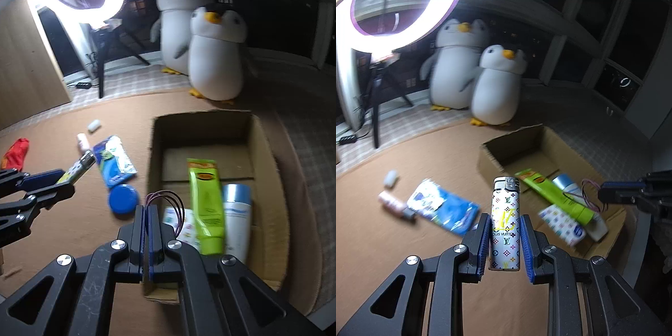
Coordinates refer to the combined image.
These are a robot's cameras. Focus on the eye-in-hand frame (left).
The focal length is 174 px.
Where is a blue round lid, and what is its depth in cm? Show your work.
Position in the image: (123, 202)
Edges: (123, 184), (124, 216)
Size in the image = sqrt((124 - 123)**2 + (216 - 184)**2) = 32 px
Actual size ~ 5.2 cm
Depth = focal length * actual size / size in the image = 174 * 5.2 / 32 = 28.3 cm
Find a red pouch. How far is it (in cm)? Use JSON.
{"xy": [15, 153], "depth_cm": 37.8}
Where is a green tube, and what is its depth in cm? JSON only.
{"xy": [206, 203], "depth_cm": 21.5}
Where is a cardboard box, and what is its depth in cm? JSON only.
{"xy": [266, 167], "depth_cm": 20.8}
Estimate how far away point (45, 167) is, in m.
0.372
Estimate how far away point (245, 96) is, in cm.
34.0
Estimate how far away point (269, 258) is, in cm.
16.6
